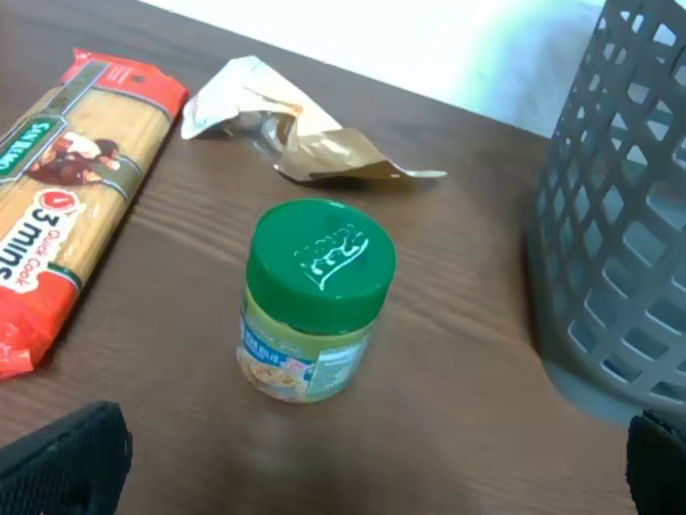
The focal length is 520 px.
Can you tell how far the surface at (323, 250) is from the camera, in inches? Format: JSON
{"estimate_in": 9.1}

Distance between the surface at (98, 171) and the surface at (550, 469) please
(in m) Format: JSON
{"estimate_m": 0.313}

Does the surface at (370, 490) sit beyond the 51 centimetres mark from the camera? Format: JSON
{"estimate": false}

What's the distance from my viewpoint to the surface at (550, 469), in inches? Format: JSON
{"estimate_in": 10.7}

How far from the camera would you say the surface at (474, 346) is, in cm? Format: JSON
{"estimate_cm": 32.5}

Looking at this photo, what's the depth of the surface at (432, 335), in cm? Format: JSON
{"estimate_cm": 32.4}

